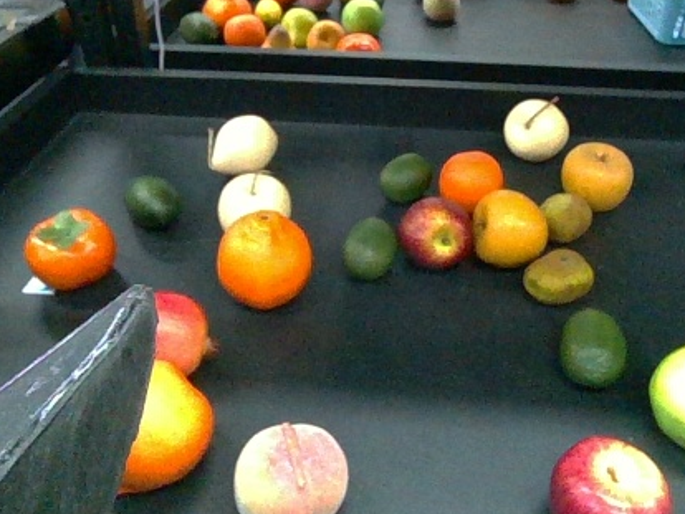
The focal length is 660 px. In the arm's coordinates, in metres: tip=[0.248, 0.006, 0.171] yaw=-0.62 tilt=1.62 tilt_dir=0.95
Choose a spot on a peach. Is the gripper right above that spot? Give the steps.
Peach: pixel (290, 475)
Spot straight below the gripper: below the picture
Error right in the picture: about -0.074 m
Error up in the picture: about 0.245 m
Picture right, in the arm's axes = (cos(yaw), sin(yaw)) = (cos(-0.62), sin(-0.62)) = (0.814, -0.581)
Picture up, in the arm's axes = (-sin(yaw), cos(yaw)) = (0.581, 0.814)
Move = error right * picture right + error up * picture up = -0.074 * (0.814, -0.581) + 0.245 * (0.581, 0.814) = (0.082, 0.242) m
Goal = tip + move = (0.248, 0.006) + (0.082, 0.242) = (0.330, 0.248) m
Distance to move = sqrt(0.082^2 + 0.242^2) = 0.256 m
Lined up (within 0.02 m)? 0.256 >= 0.02, so no
